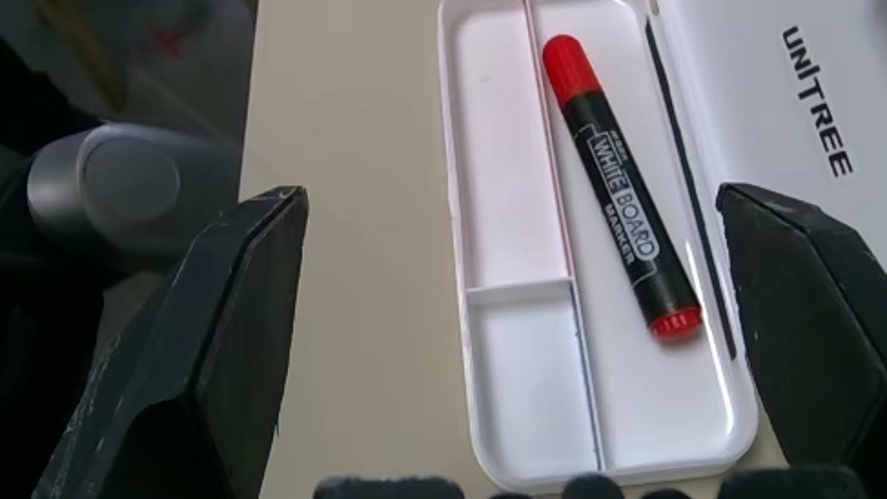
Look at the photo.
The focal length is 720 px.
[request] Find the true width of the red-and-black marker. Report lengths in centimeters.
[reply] 1.6 centimeters
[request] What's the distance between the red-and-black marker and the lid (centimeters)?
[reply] 7.2 centimeters
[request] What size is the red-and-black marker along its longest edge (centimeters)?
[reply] 12.5 centimeters
